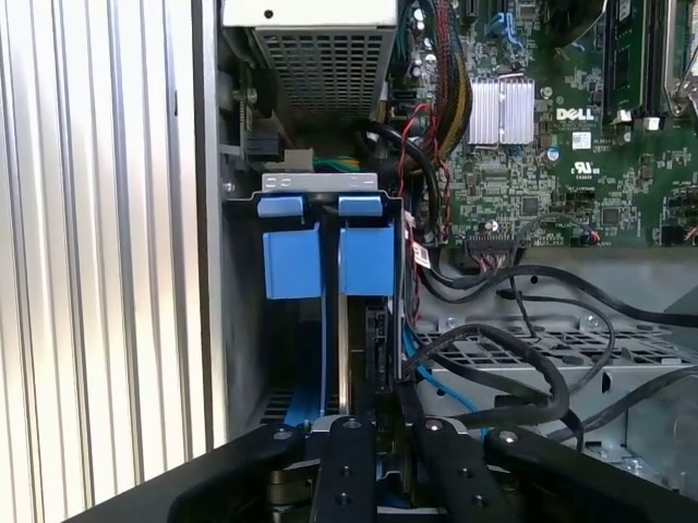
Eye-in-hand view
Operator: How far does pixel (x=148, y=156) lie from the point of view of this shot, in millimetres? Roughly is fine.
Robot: 322 mm.
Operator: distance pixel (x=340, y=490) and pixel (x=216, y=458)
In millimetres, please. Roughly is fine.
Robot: 31 mm.
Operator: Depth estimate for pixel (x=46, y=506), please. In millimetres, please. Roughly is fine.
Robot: 332 mm.
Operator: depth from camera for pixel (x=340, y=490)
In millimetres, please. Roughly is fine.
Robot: 79 mm.
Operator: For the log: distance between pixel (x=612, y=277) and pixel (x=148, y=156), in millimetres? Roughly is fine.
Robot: 360 mm.
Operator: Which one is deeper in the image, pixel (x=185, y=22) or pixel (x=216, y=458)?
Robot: Pixel (x=185, y=22).
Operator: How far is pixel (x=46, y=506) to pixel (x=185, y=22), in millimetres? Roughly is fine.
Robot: 386 mm.
